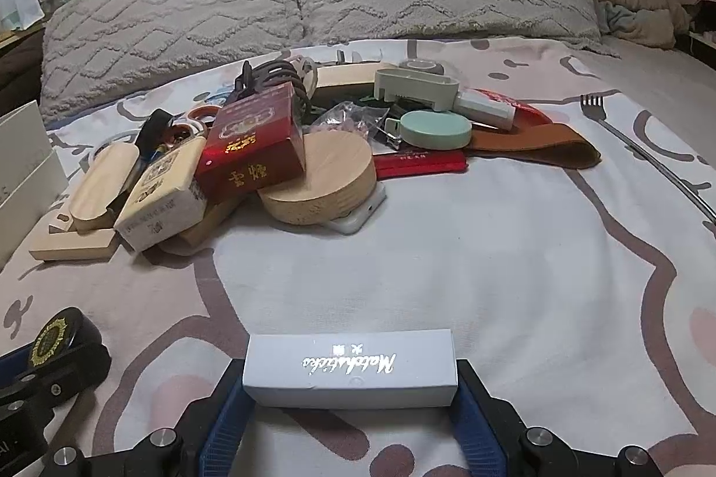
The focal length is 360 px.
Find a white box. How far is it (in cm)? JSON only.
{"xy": [401, 368], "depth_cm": 10.0}
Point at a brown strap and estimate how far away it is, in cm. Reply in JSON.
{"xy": [556, 145], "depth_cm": 20.0}
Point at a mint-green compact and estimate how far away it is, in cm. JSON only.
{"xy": [427, 129], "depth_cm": 21.4}
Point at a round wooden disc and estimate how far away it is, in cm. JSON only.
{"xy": [339, 179], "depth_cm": 17.7}
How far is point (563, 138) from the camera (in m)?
0.201
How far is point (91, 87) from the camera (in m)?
0.545
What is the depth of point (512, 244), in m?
0.159
